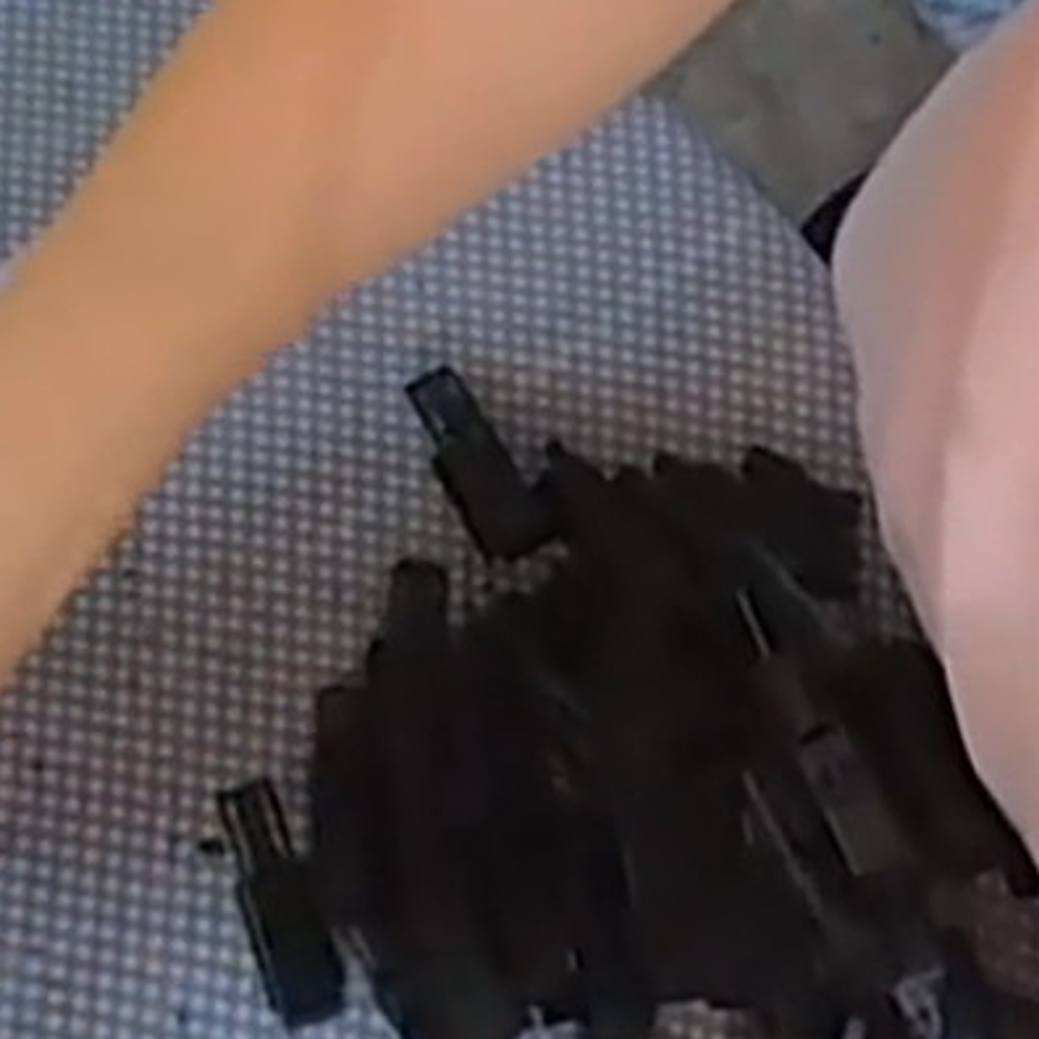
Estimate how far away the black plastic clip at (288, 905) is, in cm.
45.2
